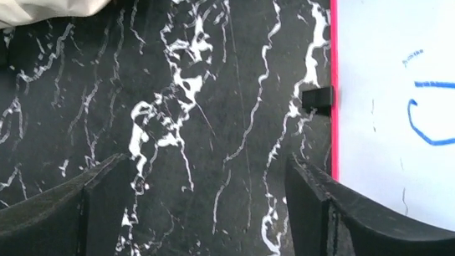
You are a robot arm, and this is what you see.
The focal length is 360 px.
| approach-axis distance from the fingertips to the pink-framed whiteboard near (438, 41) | 5.6 centimetres. |
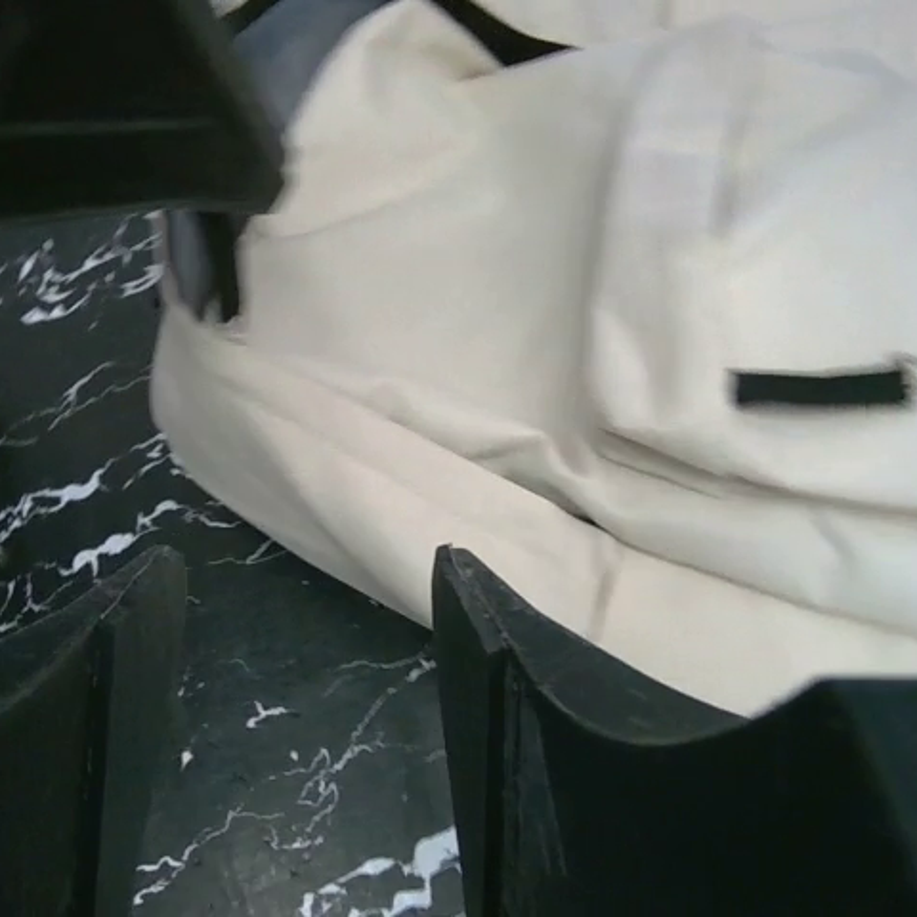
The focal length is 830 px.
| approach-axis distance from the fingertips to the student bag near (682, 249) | 12.6 centimetres. |
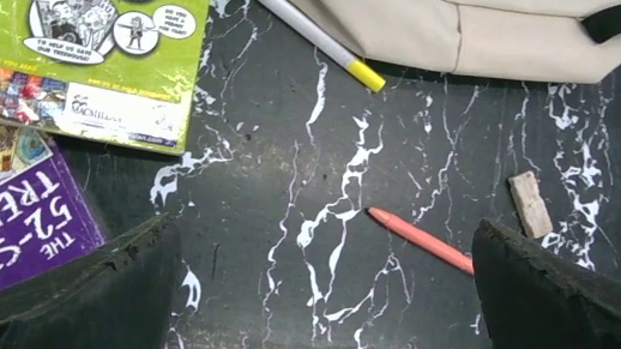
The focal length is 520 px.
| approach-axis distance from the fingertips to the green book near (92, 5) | 19.3 centimetres. |
